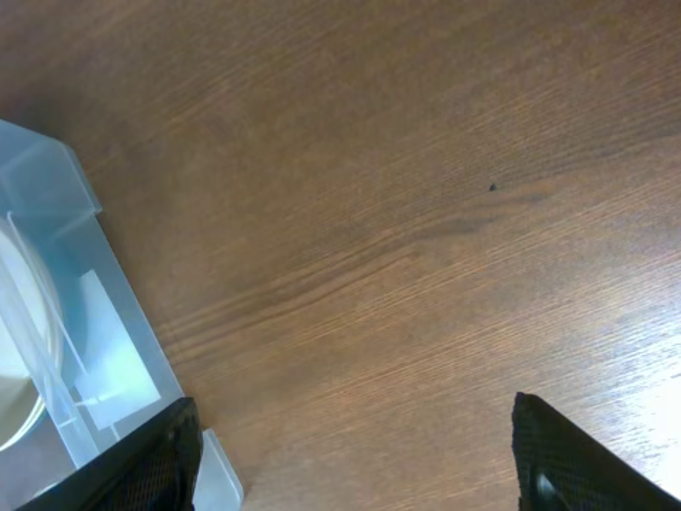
Along the viewing direction, how far away is pixel (461, 408) in centimeters? Format: JSON
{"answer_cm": 34.2}

Along the viewing direction, how far away is pixel (256, 266) in centimeters? Format: JSON
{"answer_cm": 36.4}

Along the viewing direction, how far away is pixel (664, 257) in centimeters? Format: JSON
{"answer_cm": 30.9}

Along the viewing direction, how far away is pixel (206, 273) in centimeters? Format: JSON
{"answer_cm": 37.3}

